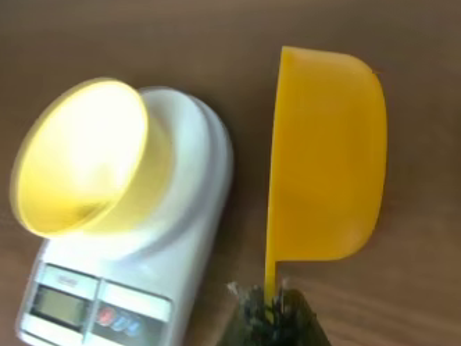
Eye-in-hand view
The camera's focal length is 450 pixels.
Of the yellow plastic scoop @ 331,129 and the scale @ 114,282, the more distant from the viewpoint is the scale.
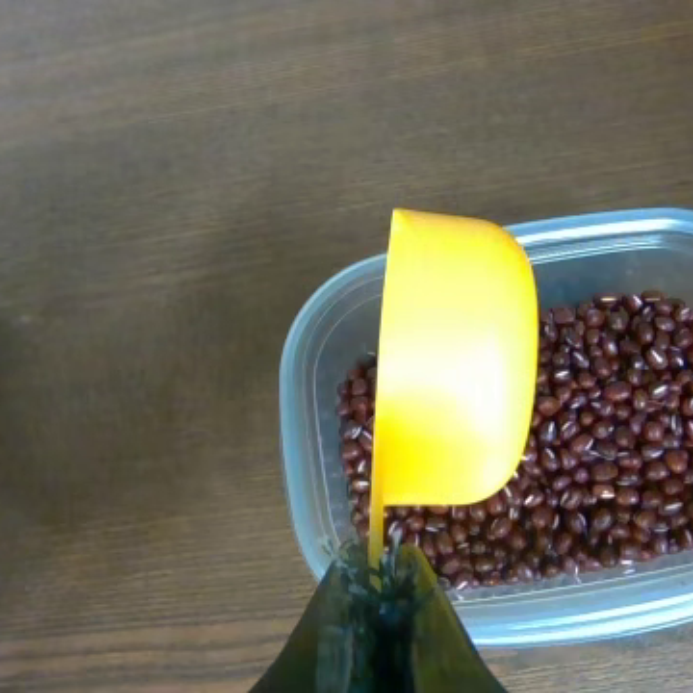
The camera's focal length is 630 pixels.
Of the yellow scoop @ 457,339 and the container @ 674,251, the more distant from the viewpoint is the container.
